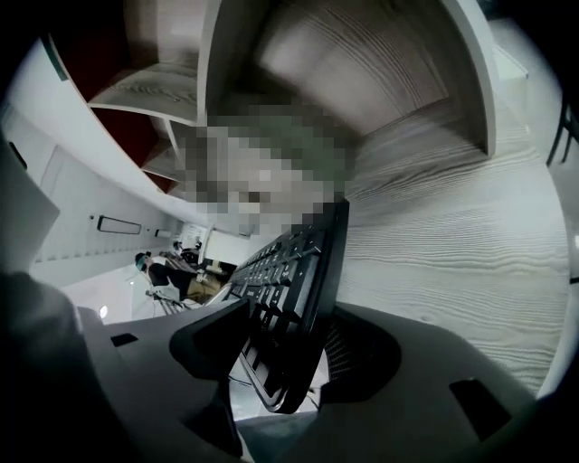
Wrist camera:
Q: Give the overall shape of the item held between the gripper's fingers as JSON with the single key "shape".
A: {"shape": "rectangular"}
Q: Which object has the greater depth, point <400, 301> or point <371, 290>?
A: point <371, 290>
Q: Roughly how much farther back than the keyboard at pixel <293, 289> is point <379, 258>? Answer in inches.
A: 3.3 in
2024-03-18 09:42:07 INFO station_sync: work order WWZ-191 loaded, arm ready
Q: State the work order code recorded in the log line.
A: The work order code in the log line is WWZ-191.
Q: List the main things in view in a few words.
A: Keyboard, gripper, wood-grain desk, shelves, person in background
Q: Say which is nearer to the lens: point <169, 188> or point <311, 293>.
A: point <311, 293>
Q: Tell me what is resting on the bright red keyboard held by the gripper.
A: The keyboard in the gripper is black, not bright red, and nothing is plainly resting on it.
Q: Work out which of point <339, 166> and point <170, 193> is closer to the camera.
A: point <339, 166>
